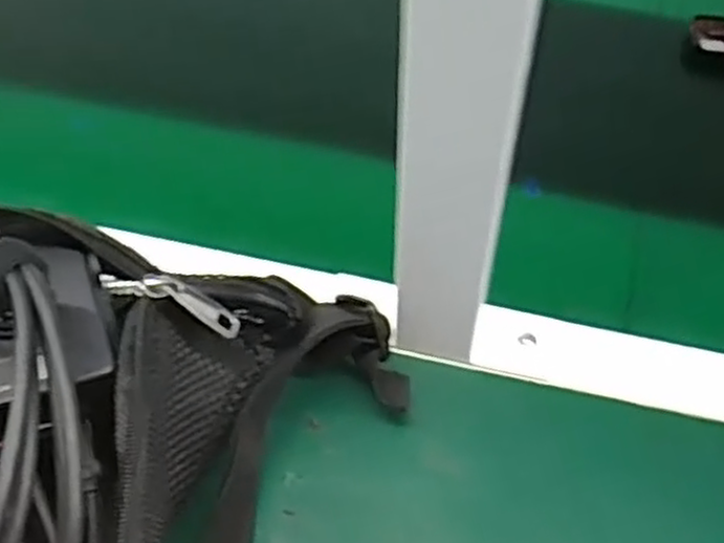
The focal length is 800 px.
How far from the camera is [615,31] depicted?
606 mm

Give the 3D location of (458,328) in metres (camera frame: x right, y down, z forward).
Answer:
(0.047, 0.028, 0.376)

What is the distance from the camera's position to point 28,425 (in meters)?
0.243

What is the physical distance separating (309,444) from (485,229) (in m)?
0.134

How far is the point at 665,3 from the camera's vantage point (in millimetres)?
1046

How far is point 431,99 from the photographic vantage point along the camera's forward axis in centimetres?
28.3

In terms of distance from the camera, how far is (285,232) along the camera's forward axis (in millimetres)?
540

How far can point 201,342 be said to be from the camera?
1.142ft

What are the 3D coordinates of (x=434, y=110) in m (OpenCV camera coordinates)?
(0.026, -0.055, 0.286)

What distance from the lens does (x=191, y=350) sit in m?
0.344

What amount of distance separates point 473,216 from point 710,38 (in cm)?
34.0

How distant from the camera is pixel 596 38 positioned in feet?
2.026

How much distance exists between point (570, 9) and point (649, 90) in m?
0.087

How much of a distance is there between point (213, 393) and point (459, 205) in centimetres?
13.4

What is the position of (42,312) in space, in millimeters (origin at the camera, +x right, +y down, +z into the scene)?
(-98, 14, 255)

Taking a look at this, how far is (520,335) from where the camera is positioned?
1.321 ft
